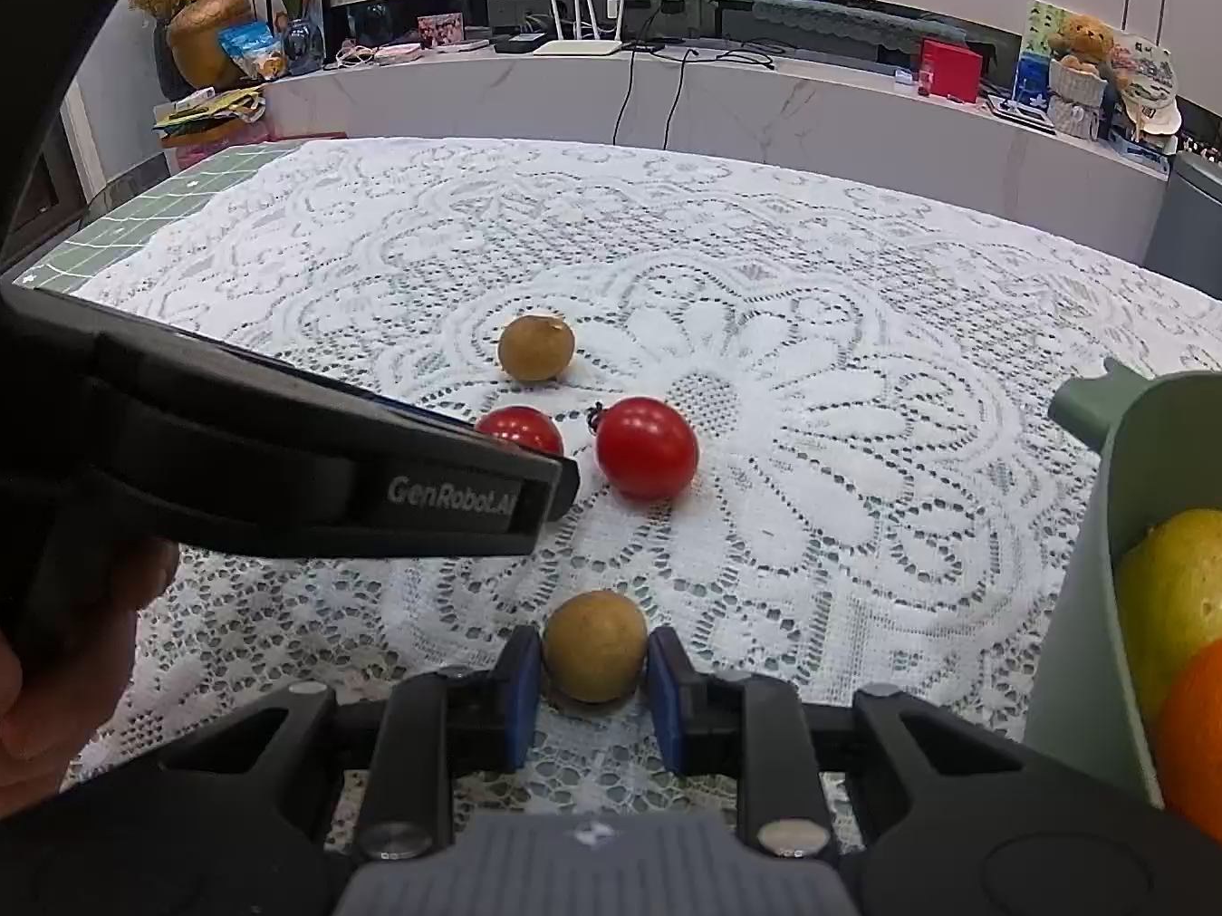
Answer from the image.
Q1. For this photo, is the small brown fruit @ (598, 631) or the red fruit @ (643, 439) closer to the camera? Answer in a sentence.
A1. Between the small brown fruit @ (598, 631) and the red fruit @ (643, 439), the one that comes first in depth is the small brown fruit.

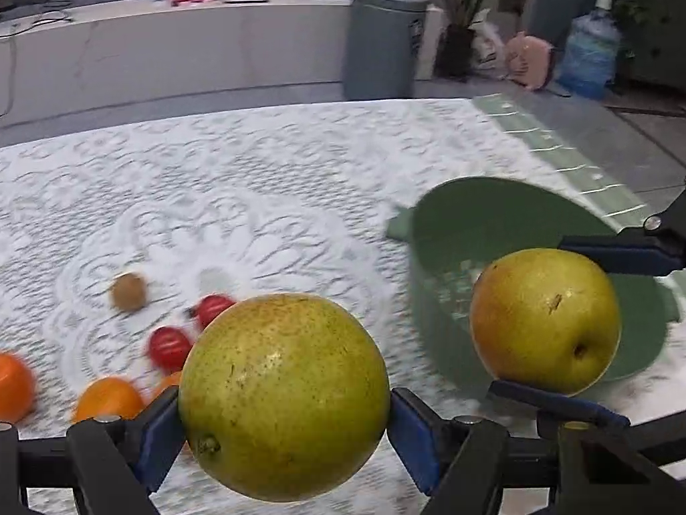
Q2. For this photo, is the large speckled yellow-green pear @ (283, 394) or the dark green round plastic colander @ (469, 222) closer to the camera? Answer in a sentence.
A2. Between the large speckled yellow-green pear @ (283, 394) and the dark green round plastic colander @ (469, 222), the one that comes first in depth is the large speckled yellow-green pear.

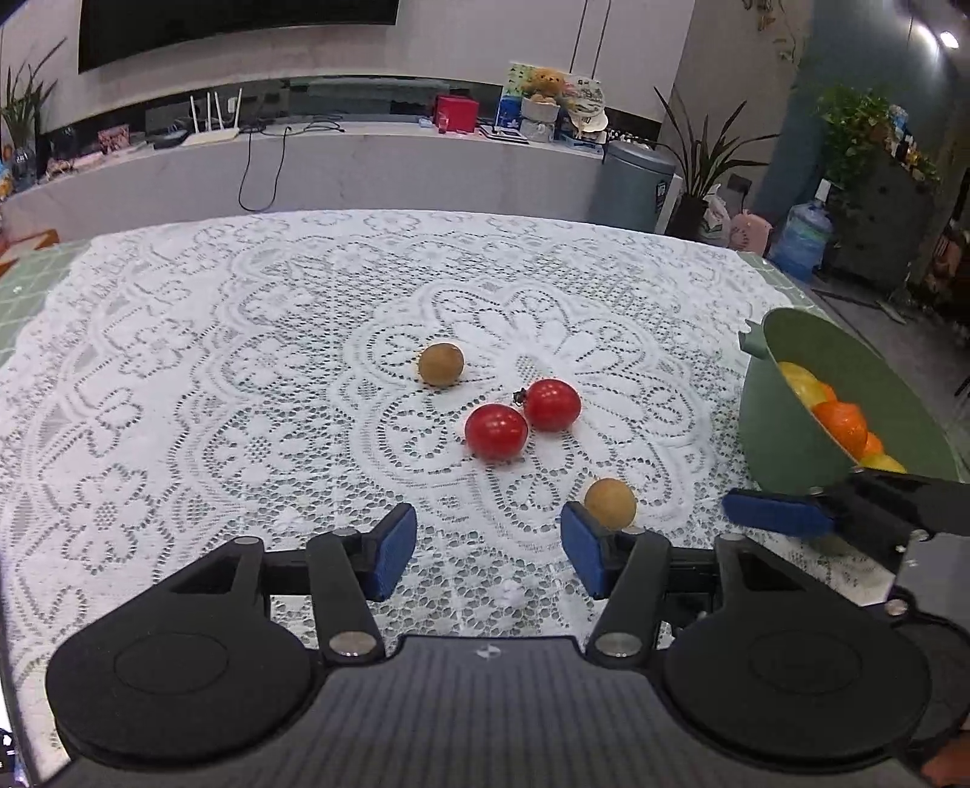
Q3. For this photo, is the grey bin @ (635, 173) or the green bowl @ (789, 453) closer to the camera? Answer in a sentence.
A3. Between the grey bin @ (635, 173) and the green bowl @ (789, 453), the one that comes first in depth is the green bowl.

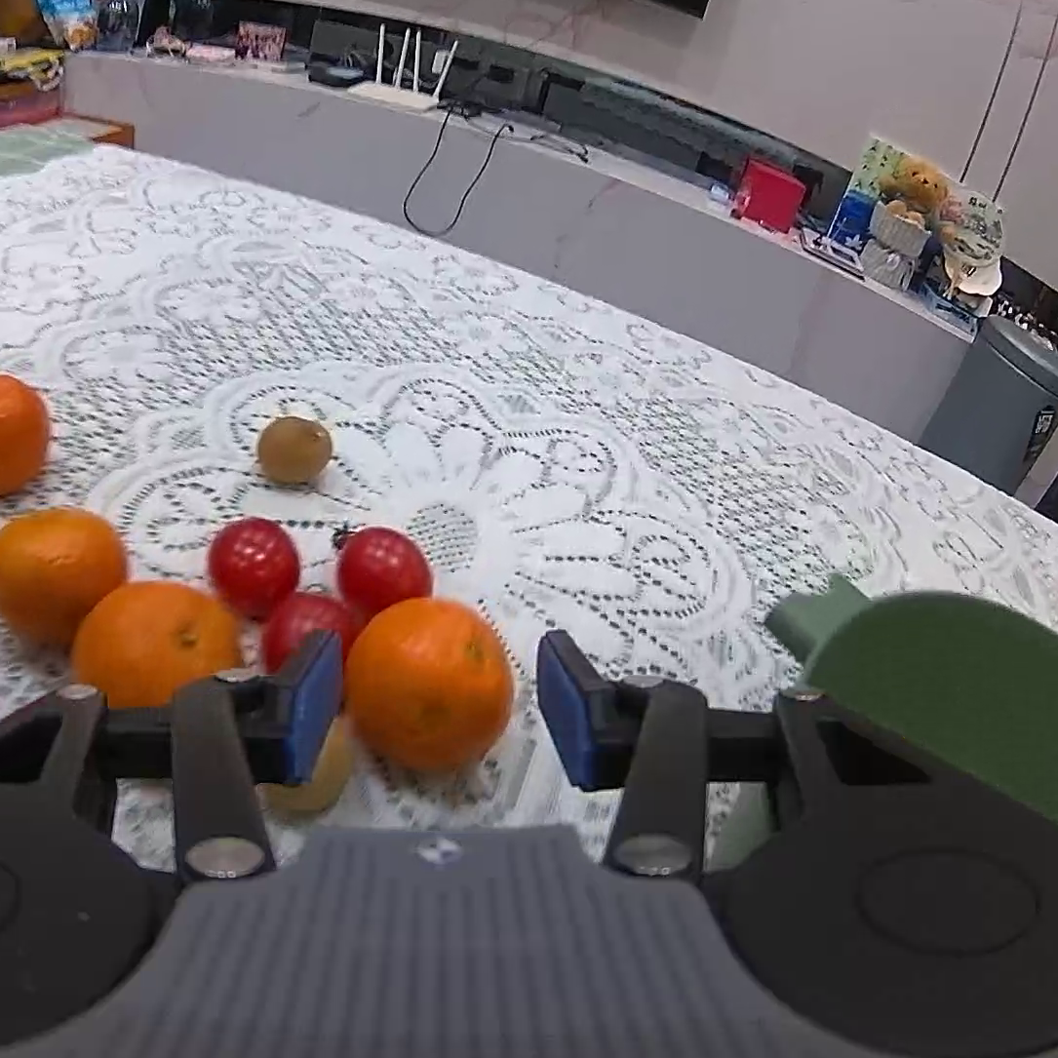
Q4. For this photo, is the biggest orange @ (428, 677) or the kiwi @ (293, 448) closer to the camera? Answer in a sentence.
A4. Between the biggest orange @ (428, 677) and the kiwi @ (293, 448), the one that comes first in depth is the biggest orange.

